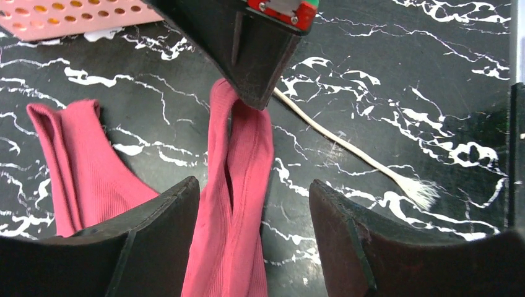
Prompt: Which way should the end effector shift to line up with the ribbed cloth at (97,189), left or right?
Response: left

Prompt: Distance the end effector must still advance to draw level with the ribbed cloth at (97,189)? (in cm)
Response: 3.6 cm

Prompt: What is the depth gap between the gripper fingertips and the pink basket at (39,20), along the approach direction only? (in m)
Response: 0.157 m

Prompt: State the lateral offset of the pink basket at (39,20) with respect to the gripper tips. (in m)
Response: left by 0.191 m

